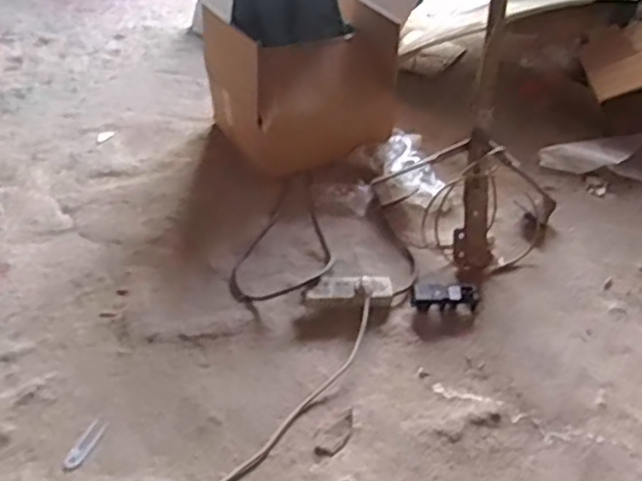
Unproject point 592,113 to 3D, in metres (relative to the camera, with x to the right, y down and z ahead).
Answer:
(0.797, -0.371, 1.873)

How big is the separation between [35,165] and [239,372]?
821 mm

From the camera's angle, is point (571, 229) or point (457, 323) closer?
point (457, 323)

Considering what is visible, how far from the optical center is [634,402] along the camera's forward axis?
110.1 cm

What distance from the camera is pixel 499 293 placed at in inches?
50.89

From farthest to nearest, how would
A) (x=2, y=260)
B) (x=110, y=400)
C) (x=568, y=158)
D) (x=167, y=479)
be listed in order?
(x=568, y=158) > (x=2, y=260) > (x=110, y=400) > (x=167, y=479)

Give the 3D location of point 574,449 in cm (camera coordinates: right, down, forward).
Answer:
(40.0, 32.6, 105.2)

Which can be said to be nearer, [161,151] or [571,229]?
[571,229]

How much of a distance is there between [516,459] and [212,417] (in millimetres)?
481

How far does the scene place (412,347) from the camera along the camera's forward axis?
1.225m

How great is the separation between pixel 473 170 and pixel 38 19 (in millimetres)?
1787

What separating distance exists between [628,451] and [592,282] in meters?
0.391

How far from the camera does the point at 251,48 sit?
1.483 m

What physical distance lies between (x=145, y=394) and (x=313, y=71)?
83.5cm

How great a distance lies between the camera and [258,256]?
4.586 feet

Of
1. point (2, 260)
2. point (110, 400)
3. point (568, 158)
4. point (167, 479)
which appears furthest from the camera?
point (568, 158)

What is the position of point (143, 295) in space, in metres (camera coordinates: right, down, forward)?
(-0.330, 0.099, 1.339)

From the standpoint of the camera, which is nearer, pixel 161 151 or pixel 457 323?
pixel 457 323

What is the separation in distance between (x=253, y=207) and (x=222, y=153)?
0.831ft

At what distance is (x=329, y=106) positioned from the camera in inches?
63.86

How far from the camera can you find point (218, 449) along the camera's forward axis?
1.078m

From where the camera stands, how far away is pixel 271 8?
5.159 ft

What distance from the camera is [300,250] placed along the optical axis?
141.2 cm
